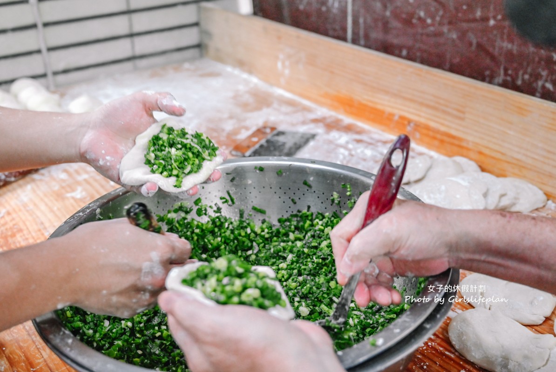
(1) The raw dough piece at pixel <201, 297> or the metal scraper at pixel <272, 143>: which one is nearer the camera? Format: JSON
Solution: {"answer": "raw dough piece"}
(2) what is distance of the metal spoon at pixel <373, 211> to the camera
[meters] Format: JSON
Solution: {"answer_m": 0.70}
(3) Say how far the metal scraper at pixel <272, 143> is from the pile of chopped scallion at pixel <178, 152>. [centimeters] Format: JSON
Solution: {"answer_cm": 39}
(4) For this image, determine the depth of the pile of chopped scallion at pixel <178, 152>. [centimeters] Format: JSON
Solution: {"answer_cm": 84}
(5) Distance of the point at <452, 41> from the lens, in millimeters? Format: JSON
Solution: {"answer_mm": 1170}
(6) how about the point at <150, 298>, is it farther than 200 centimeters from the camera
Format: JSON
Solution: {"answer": false}
